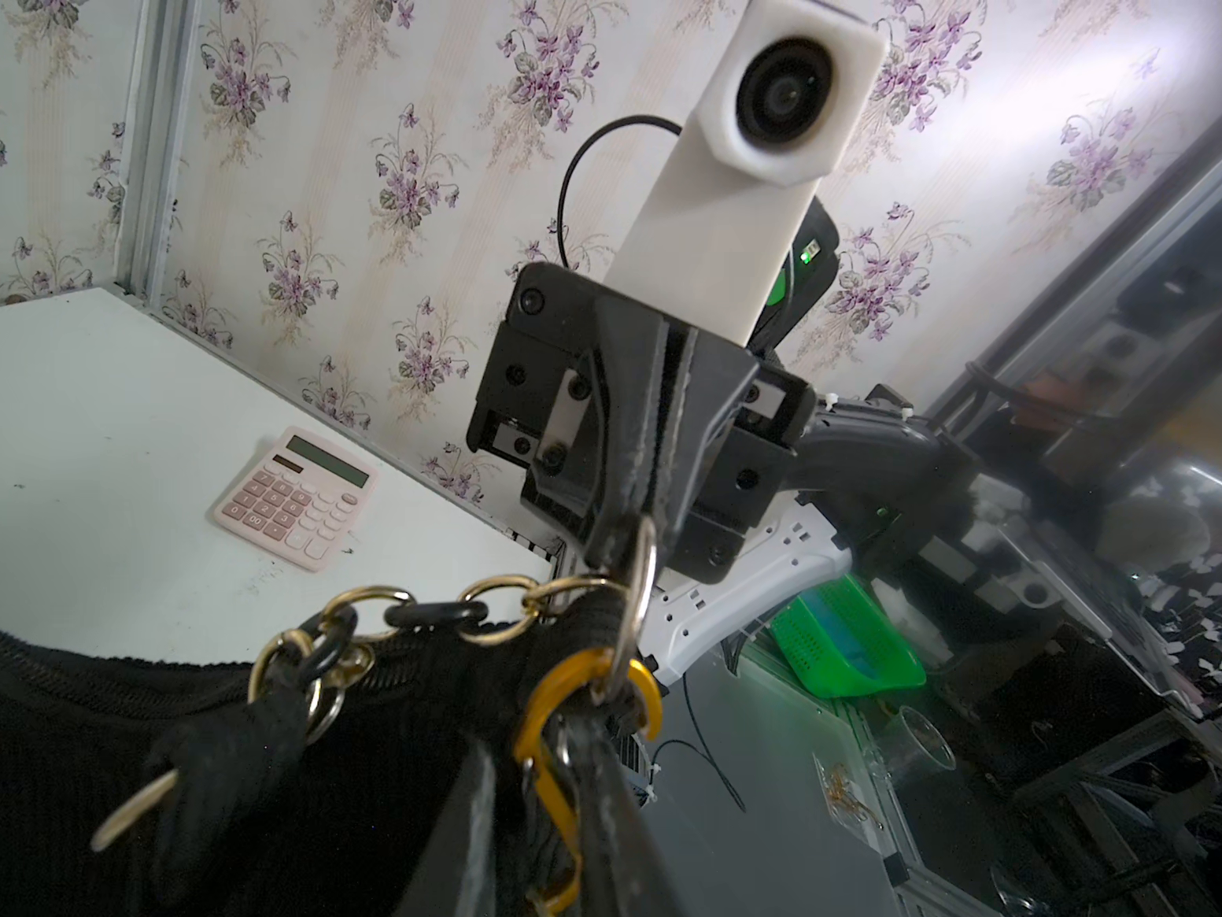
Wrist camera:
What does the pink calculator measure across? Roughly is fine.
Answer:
around 12 centimetres
